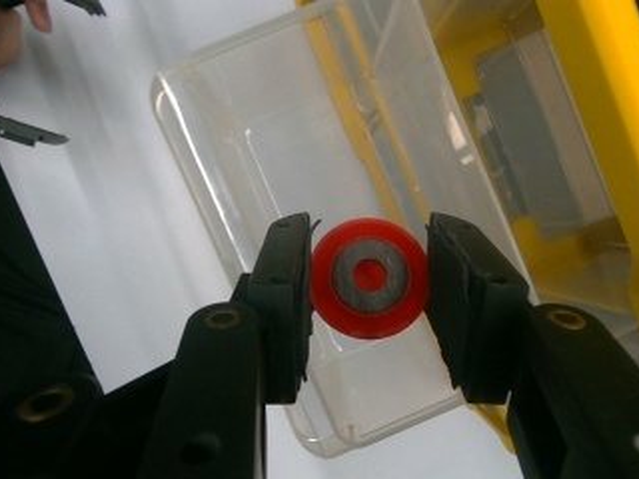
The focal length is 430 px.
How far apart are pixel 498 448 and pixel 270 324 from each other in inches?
17.20

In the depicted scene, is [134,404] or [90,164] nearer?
[134,404]

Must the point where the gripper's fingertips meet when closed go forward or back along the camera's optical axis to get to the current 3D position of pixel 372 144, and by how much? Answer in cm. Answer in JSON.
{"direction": "forward", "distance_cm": 27.2}

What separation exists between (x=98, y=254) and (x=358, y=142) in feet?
0.85

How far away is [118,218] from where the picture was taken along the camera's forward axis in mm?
401

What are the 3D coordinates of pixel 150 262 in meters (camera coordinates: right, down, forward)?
(-0.155, 0.021, 0.404)

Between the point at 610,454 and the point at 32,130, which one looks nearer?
the point at 610,454

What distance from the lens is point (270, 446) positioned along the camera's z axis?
1.352 feet

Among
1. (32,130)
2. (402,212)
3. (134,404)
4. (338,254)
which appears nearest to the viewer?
(134,404)

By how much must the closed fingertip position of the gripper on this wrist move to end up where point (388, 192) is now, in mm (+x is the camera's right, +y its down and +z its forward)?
(51, -51, 283)

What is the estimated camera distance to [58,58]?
39.2 centimetres

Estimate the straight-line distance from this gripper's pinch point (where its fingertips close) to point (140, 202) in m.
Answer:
0.34

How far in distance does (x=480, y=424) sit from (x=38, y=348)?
1.521 ft

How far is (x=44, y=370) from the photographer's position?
0.47m

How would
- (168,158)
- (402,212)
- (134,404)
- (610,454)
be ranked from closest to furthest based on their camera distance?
1. (610,454)
2. (134,404)
3. (402,212)
4. (168,158)

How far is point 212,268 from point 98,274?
0.10 meters

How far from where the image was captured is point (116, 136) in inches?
15.67

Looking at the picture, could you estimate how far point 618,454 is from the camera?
0.04m

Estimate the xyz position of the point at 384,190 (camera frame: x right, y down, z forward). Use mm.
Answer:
(60, -45, 399)

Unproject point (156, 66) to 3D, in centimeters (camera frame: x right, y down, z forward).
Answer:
(-14.8, -15.7, 39.8)

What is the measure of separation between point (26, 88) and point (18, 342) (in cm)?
25.7

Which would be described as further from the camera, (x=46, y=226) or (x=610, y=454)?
(x=46, y=226)

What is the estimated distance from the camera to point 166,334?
0.41m

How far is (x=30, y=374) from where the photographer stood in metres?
0.46

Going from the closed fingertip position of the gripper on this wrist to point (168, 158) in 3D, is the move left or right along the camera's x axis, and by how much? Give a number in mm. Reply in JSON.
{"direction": "left", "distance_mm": 151}

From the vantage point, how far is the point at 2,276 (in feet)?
1.45

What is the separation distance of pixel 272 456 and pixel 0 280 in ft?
1.06
